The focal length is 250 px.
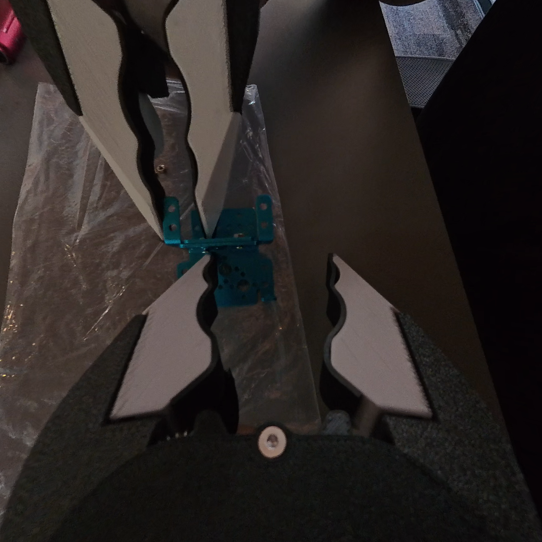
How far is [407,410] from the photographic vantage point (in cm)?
5.9

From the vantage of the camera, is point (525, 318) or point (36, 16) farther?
point (525, 318)

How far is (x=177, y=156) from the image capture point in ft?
0.631

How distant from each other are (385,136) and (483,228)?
4.04 inches

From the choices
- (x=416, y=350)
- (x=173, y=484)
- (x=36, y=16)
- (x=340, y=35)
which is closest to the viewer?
(x=173, y=484)

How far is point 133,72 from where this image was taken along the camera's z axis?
11.6 cm

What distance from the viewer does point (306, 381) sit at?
0.145 metres

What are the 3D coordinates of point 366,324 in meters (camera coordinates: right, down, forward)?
(0.033, 0.019, 0.085)

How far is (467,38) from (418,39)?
0.299 metres

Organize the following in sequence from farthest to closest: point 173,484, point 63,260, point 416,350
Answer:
1. point 63,260
2. point 416,350
3. point 173,484

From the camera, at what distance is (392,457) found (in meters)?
0.048

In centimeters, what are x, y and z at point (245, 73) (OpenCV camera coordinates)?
(-1.1, -8.3, 11.0)

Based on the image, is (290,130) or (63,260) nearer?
(63,260)

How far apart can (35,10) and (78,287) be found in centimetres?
12.7

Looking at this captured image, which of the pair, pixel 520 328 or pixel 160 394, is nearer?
pixel 160 394

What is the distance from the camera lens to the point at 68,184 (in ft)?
0.595

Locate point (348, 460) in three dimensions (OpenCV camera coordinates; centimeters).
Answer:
(1.5, 3.7, 4.7)

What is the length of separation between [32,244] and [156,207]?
0.103 m

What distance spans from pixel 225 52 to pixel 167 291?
0.332ft

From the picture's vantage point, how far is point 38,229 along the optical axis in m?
0.170

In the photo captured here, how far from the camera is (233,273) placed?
15.1 centimetres

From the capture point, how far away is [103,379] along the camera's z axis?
67mm

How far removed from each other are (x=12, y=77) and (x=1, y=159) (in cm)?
8.1
